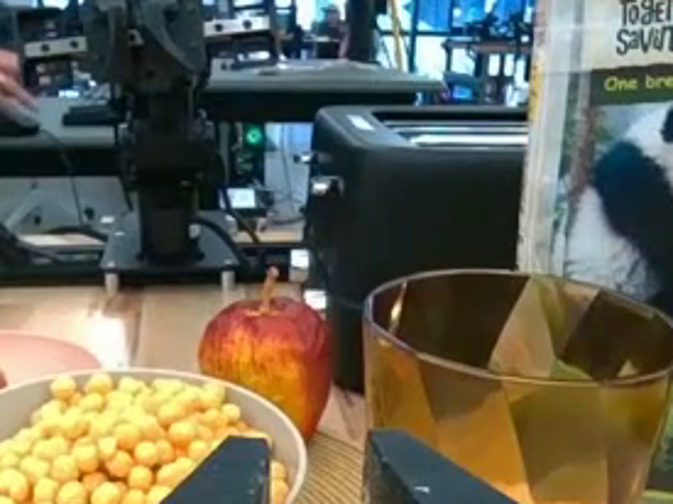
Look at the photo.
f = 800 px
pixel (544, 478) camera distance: 206 millimetres
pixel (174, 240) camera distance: 739 millimetres
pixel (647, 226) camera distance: 340 millimetres
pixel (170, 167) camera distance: 708 millimetres
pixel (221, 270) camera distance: 741 millimetres
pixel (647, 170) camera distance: 336 millimetres
